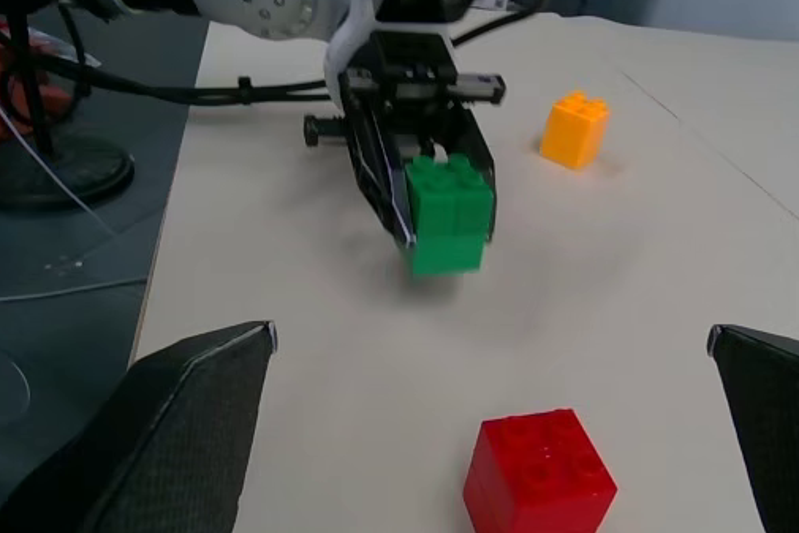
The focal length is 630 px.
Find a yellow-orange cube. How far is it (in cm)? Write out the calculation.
Position in the image: (576, 128)
Opposite edges: (563, 167), (585, 96)
Size in pixels = √((585 - 563)² + (167 - 96)²) = 74 px
Physical size ≈ 5.0 cm
Distance = focal length × physical size / size in pixels = 630 × 5.0 / 74 = 42.6 cm
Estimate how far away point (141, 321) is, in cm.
25.2
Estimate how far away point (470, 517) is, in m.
0.204
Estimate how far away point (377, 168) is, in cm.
26.1
